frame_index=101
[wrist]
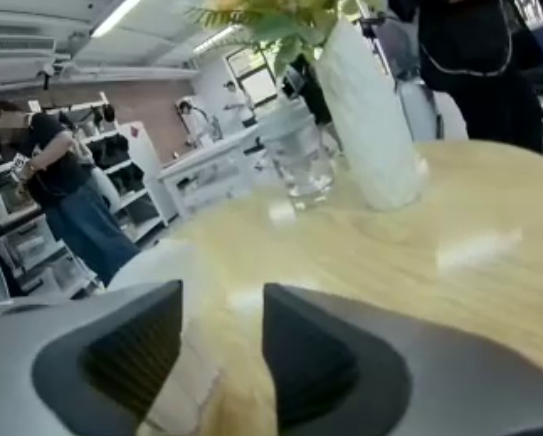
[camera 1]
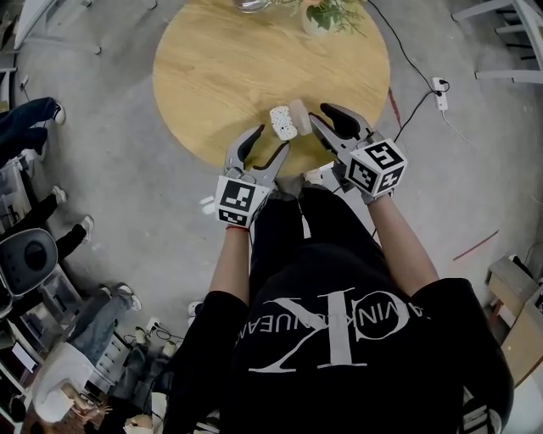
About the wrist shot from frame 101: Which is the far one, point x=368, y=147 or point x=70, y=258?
Point x=70, y=258.
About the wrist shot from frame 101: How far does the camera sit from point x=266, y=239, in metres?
0.35 m.
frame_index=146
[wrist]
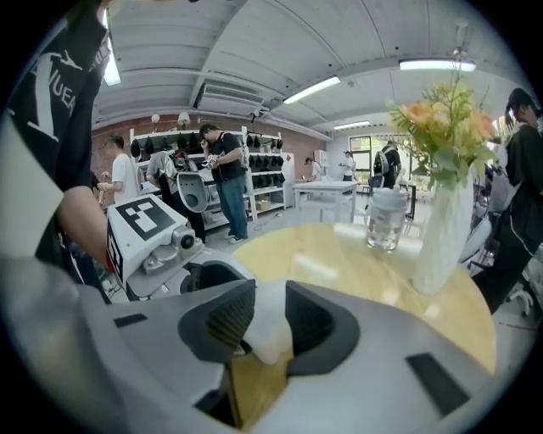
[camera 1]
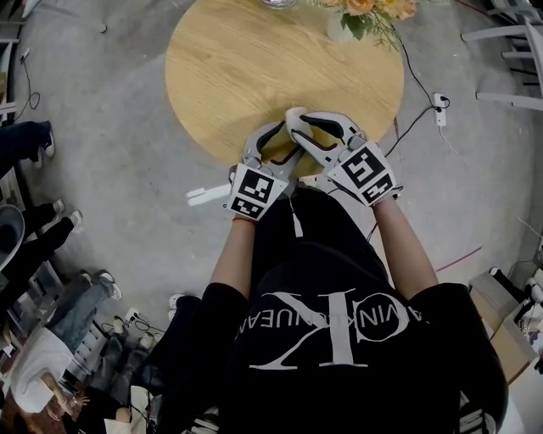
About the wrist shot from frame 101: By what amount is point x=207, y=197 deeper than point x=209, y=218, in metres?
1.04 m.
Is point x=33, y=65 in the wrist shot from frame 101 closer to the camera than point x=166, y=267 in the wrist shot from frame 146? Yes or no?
No.
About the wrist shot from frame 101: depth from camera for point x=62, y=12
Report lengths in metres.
1.58 m.
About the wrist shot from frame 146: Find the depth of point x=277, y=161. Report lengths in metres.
3.01 m.
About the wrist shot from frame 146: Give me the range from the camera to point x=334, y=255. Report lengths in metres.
0.29 m.
